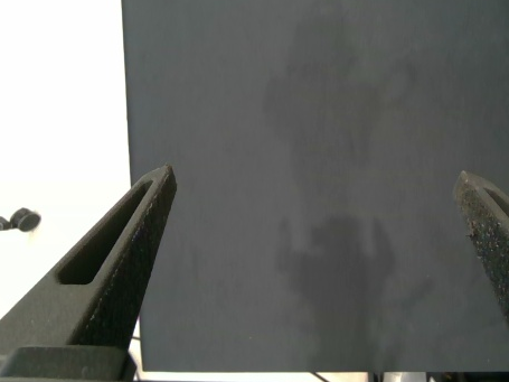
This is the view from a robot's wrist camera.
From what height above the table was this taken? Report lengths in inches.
16.7 in
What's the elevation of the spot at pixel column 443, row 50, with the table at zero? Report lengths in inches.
0.0 in
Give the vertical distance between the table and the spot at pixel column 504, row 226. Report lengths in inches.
12.6 in
